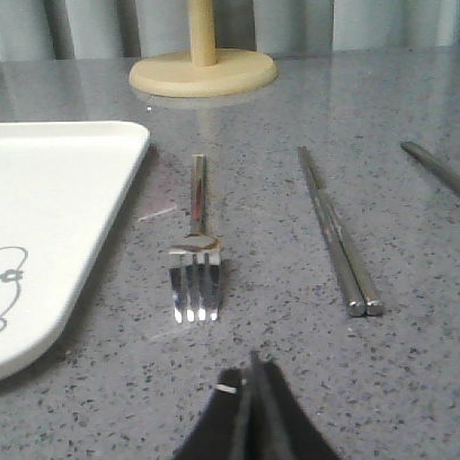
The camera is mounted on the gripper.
Please say distance from gripper finger tip until the tray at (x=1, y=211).
(A) 25.8 cm (B) 130.8 cm (C) 76.1 cm (D) 44.3 cm
(A)

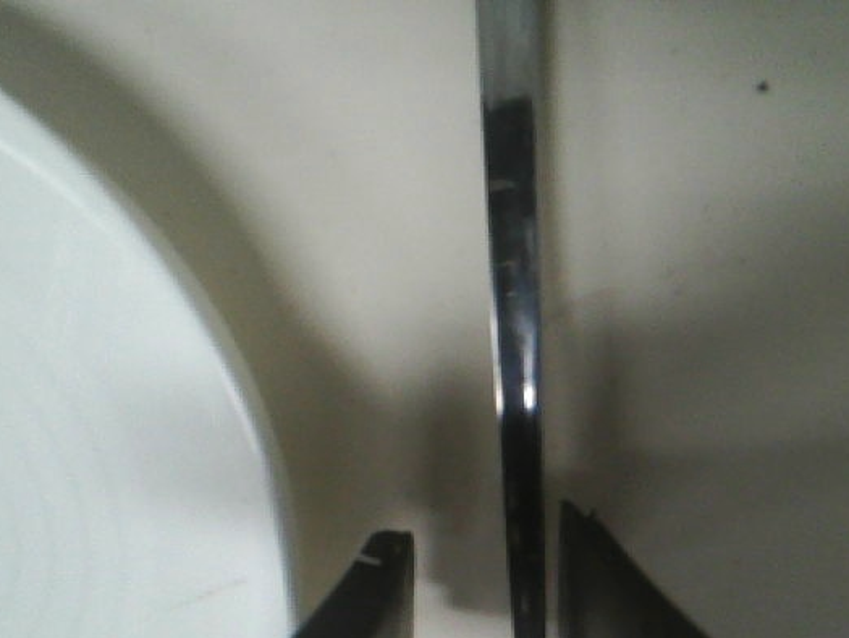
Please say distance from gripper finger tip until the plate at (x=126, y=591).
(A) 7.3 cm (B) 3.5 cm (C) 1.6 cm
(A)

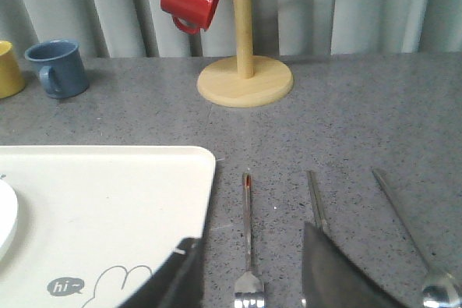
Please say distance from gripper finger tip until the spoon at (x=447, y=305).
(A) 25.8 cm (B) 43.9 cm (C) 15.1 cm (D) 8.9 cm
(A)

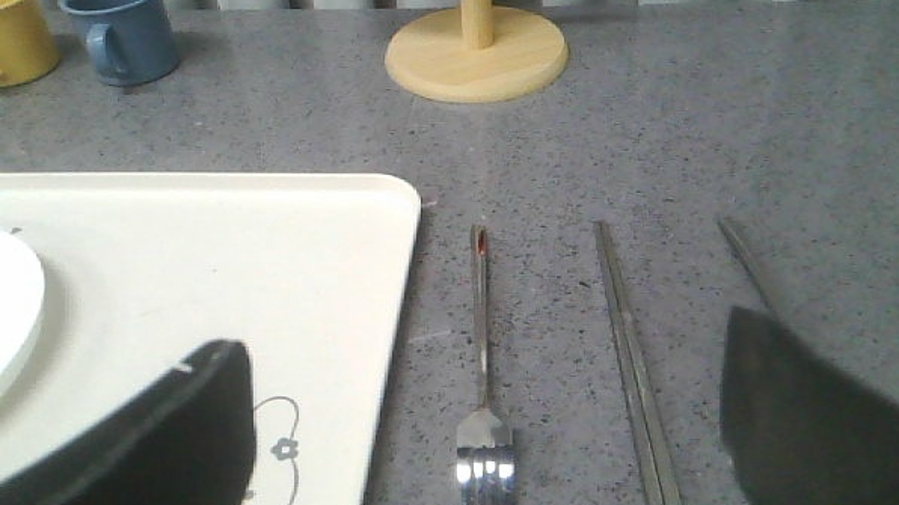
Please say distance from gripper finger tip until the tray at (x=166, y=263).
(A) 23.2 cm (B) 36.0 cm (C) 15.0 cm (D) 55.9 cm
(B)

